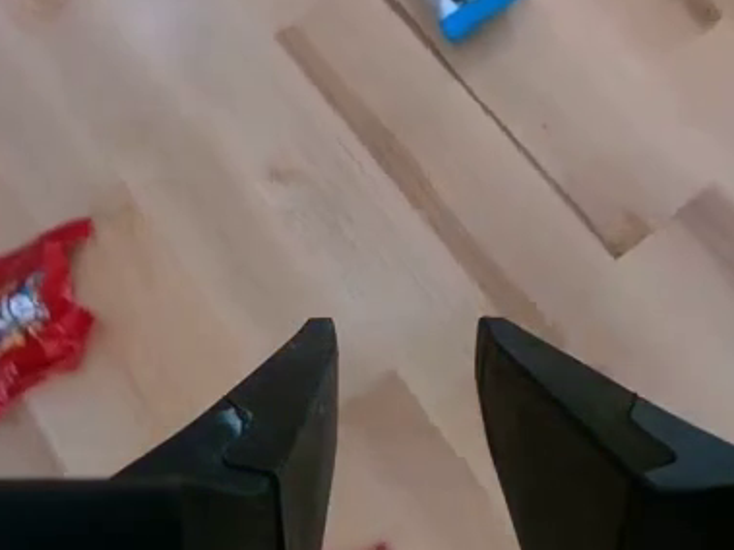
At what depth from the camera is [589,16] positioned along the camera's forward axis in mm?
231

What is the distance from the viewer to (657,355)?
221 mm

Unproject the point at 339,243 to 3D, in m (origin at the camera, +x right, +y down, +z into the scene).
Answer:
(-0.011, -0.013, 0.244)

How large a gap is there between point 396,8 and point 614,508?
22.3 centimetres

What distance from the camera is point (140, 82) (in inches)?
10.40

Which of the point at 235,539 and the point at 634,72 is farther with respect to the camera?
the point at 634,72

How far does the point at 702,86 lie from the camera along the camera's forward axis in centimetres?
22.3

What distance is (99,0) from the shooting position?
0.27 m

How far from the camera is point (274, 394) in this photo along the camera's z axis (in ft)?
0.25

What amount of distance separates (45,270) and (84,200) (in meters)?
0.03

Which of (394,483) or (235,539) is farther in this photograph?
(394,483)

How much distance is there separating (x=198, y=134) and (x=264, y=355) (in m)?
0.10

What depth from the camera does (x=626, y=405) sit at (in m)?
0.07

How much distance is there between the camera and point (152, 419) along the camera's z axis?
25.4 cm

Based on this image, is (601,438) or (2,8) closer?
(601,438)

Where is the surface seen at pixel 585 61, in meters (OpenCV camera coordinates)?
(0.081, -0.080, 0.231)

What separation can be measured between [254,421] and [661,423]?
4.4 cm

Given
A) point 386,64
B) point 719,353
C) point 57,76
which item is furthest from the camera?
point 57,76

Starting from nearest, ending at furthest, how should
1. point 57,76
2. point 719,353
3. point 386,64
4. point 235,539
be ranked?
point 235,539 → point 719,353 → point 386,64 → point 57,76

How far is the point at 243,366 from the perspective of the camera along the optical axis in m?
0.25

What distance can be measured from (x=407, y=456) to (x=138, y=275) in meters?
0.13

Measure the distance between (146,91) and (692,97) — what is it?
0.21 m

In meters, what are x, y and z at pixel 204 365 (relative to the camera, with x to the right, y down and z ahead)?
(-0.064, 0.035, 0.251)
